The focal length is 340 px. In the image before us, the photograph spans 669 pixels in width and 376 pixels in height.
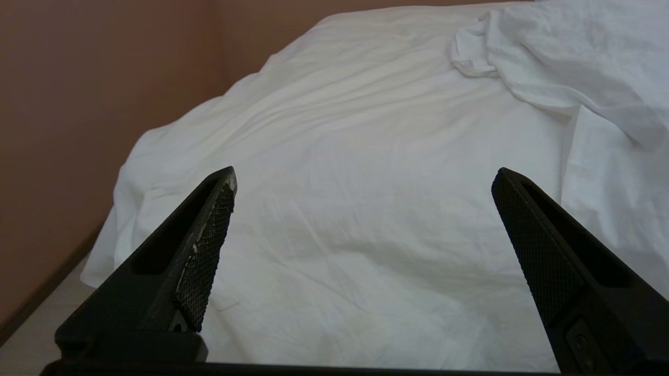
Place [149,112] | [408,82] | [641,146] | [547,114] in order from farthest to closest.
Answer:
1. [149,112]
2. [408,82]
3. [547,114]
4. [641,146]

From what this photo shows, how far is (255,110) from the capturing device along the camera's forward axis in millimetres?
525

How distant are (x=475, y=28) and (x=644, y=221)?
68.0 centimetres

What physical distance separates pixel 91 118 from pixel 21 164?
1.045 feet

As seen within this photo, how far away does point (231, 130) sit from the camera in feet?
1.595

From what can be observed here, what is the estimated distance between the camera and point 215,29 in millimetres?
2256

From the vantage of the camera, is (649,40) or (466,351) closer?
(466,351)

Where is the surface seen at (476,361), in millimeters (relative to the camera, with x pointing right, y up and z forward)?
(148, -175, 351)

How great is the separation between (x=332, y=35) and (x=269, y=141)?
0.772 metres

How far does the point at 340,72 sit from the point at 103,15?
1172 millimetres

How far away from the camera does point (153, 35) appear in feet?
5.226

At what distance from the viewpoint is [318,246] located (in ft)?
1.213

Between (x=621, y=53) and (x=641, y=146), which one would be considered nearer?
(x=641, y=146)

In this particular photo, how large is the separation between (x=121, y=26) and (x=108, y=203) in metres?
0.725

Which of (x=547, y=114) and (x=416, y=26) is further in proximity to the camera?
(x=416, y=26)

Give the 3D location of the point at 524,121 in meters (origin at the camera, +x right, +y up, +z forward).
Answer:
(0.241, 0.090, 0.430)

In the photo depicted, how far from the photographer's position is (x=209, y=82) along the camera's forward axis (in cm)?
217.8

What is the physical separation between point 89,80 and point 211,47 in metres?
1.129

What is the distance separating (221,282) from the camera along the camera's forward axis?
35.4 cm

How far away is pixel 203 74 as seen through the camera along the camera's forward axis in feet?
6.879

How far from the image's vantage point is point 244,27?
7.533ft

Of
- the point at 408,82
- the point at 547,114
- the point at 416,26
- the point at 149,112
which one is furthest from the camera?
the point at 149,112

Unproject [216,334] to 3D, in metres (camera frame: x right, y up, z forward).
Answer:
(-0.126, -0.151, 0.359)
